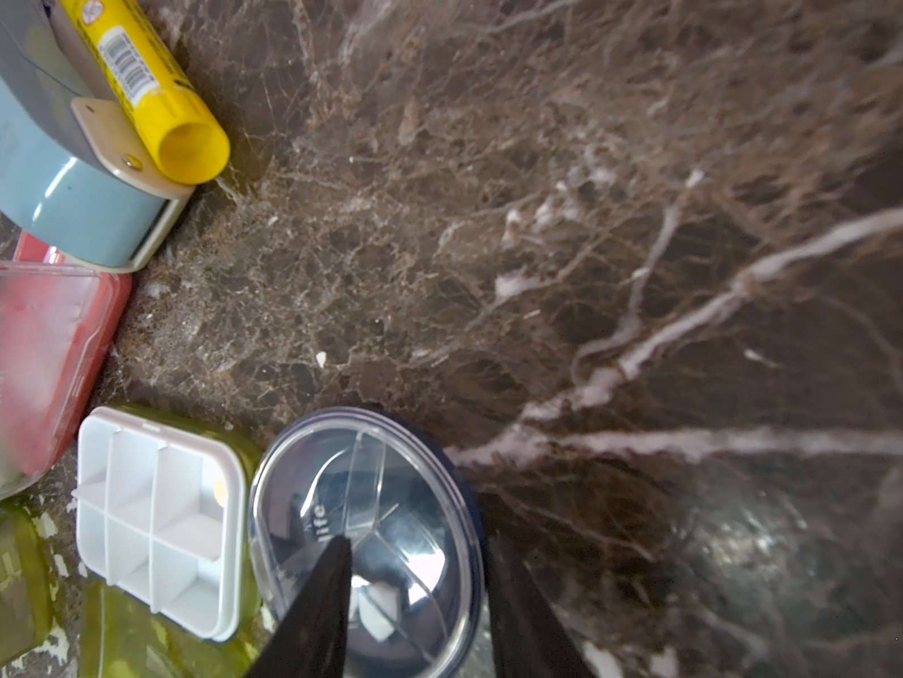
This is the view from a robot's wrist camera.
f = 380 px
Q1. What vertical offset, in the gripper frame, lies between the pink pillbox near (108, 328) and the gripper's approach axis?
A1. 0.019 m up

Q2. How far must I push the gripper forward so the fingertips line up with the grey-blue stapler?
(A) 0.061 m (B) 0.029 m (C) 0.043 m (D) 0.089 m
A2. (A) 0.061 m

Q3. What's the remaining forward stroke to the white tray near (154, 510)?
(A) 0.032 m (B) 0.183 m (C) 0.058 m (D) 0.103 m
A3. (A) 0.032 m

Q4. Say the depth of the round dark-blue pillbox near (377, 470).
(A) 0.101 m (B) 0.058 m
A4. (A) 0.101 m

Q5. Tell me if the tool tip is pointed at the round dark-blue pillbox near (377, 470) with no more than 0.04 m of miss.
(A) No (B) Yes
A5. (B) Yes

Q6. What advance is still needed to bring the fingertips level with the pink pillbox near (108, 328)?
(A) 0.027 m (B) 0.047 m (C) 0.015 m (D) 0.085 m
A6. (D) 0.085 m

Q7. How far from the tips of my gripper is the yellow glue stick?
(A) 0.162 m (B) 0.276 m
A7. (A) 0.162 m

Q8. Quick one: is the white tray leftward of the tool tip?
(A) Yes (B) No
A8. (A) Yes

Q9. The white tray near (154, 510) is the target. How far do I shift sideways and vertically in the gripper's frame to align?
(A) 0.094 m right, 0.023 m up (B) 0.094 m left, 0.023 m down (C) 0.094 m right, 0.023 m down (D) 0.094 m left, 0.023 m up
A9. (B) 0.094 m left, 0.023 m down

